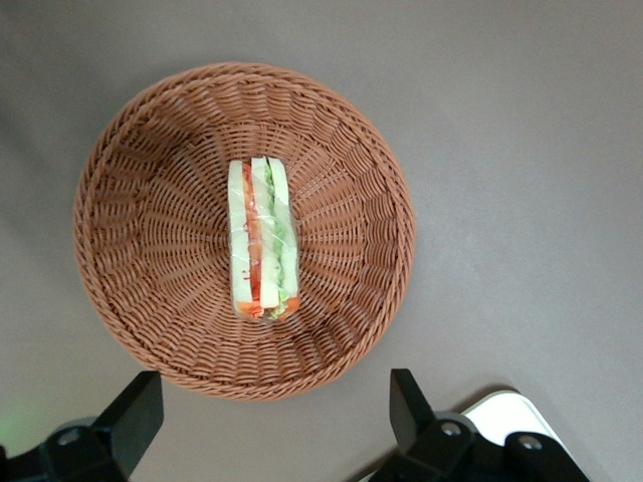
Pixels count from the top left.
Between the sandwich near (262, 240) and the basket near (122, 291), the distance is 162 millimetres.
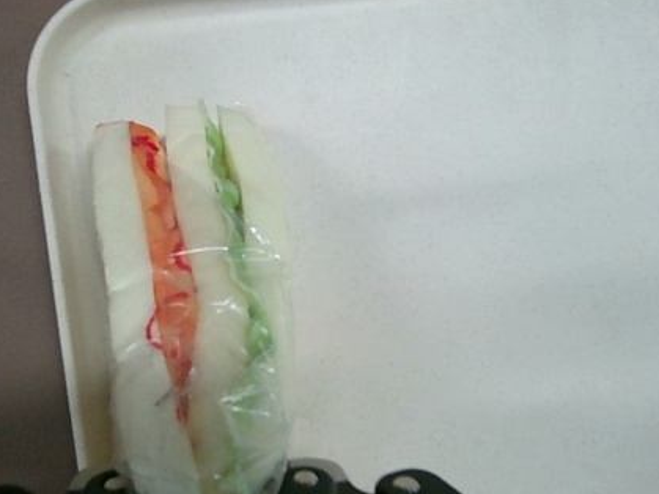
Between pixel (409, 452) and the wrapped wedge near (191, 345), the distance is 123 millimetres.
